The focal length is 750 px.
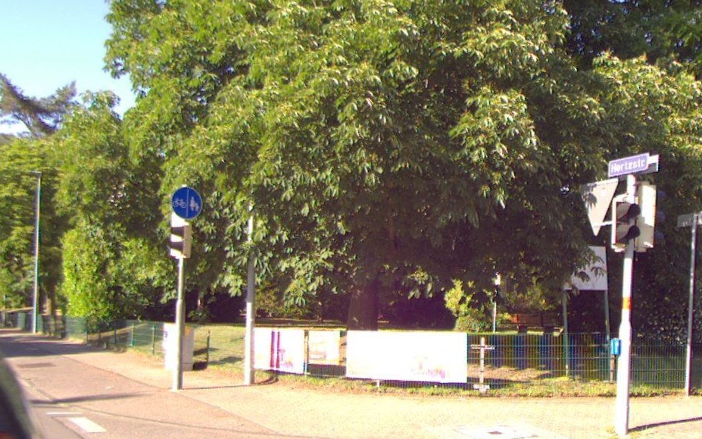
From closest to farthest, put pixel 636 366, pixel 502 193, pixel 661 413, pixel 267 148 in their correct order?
pixel 661 413, pixel 267 148, pixel 502 193, pixel 636 366

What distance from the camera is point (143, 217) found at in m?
19.3

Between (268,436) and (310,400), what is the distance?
2790 millimetres

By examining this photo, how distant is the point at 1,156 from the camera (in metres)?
50.9

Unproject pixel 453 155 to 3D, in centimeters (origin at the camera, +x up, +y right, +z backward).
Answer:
(87, 150, -1087)

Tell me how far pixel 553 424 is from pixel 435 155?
400 cm

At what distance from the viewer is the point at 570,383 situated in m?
12.1

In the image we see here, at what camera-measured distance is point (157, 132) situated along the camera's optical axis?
16185 millimetres

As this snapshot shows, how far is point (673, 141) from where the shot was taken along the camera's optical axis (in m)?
14.3

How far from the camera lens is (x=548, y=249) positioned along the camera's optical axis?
40.5 ft

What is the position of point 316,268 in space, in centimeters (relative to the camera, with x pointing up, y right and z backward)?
(-94, -66, -1469)

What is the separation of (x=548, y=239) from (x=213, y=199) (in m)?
7.31

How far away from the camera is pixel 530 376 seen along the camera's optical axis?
41.5 feet

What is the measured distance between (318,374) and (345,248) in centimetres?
258

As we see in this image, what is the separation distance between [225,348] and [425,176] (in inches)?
393

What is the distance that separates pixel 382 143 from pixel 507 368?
501cm

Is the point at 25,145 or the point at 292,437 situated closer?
the point at 292,437

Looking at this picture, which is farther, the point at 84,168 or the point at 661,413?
the point at 84,168

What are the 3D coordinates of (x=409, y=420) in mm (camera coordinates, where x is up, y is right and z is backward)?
(-2577, 780, -9758)

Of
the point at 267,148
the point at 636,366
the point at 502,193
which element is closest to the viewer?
the point at 267,148

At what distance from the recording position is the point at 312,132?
1148 cm

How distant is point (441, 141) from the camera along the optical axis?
10990 millimetres

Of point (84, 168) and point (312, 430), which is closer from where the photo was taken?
point (312, 430)
